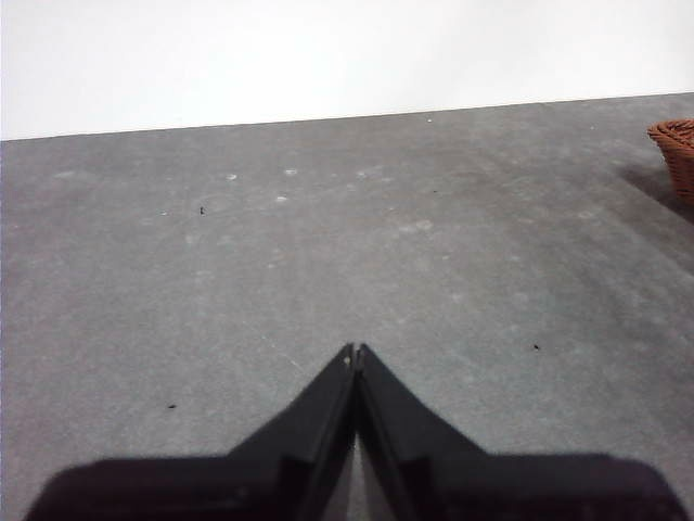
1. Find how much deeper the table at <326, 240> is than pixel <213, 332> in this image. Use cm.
10 centimeters more distance.
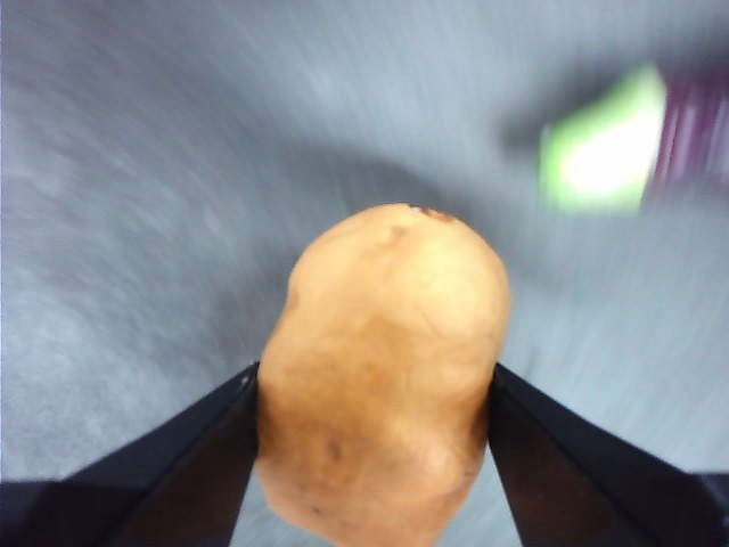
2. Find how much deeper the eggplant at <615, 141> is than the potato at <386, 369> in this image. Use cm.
3 centimeters more distance.
